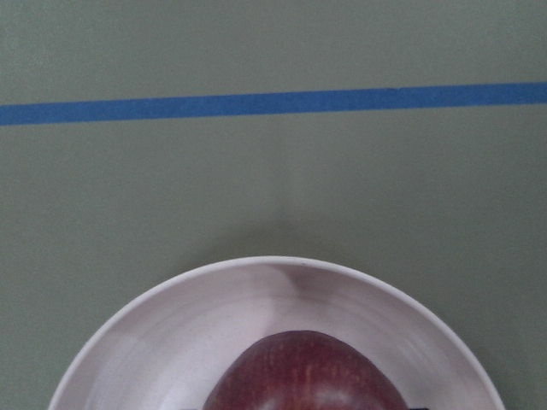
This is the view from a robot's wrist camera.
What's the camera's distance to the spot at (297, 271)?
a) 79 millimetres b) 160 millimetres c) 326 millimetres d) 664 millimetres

b)

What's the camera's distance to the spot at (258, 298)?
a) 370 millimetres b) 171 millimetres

b)

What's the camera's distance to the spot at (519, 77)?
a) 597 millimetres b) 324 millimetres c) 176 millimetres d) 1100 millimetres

c)

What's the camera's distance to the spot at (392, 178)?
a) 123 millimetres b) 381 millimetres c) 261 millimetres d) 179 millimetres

d)

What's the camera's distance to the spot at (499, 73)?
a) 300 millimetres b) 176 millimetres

b)

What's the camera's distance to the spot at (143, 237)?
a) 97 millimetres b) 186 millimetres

b)

